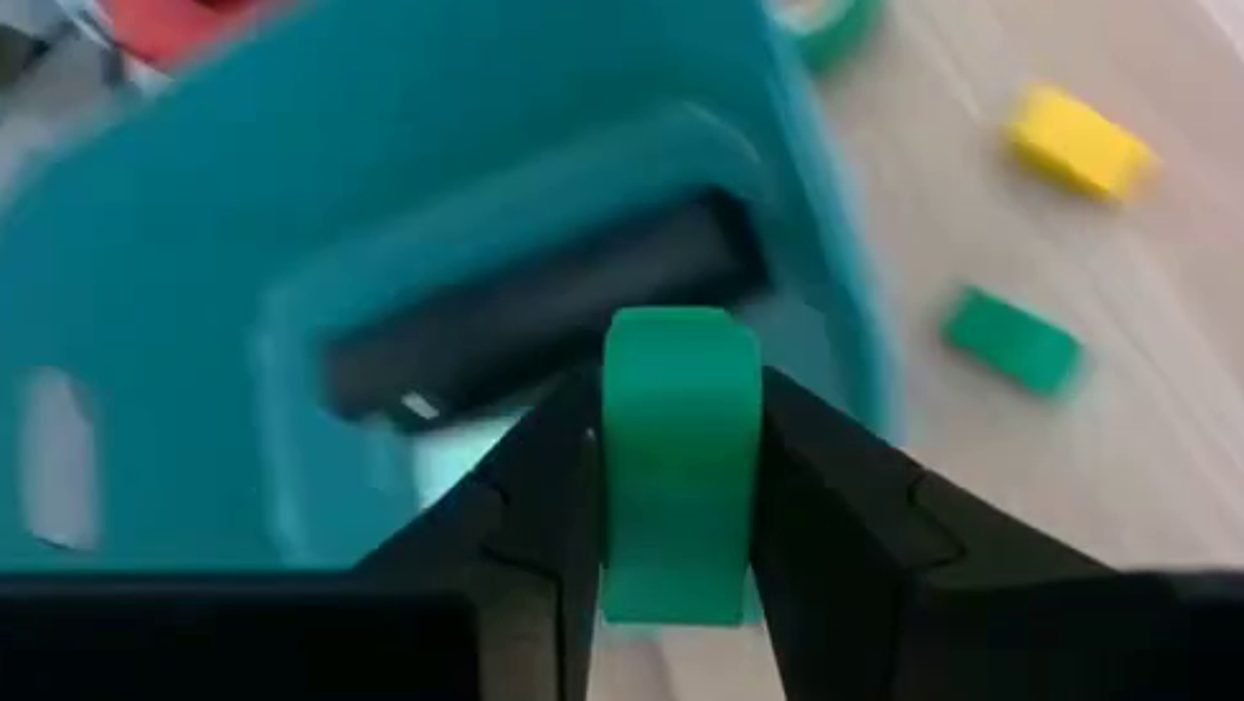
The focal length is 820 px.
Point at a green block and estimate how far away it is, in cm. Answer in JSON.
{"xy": [676, 463], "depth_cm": 8.9}
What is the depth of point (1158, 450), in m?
0.226
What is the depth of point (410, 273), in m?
0.340
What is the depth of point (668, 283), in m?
0.256
